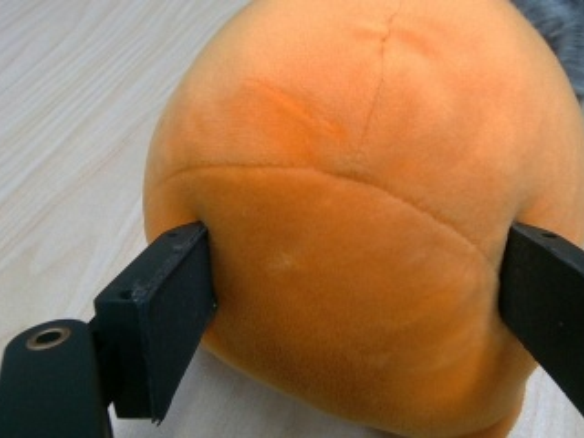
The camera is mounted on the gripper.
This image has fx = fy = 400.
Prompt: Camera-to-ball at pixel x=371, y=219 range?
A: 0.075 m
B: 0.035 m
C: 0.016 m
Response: A

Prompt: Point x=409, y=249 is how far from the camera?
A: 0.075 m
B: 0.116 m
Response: A

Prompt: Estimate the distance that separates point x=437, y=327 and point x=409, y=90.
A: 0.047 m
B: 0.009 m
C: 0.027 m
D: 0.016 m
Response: A

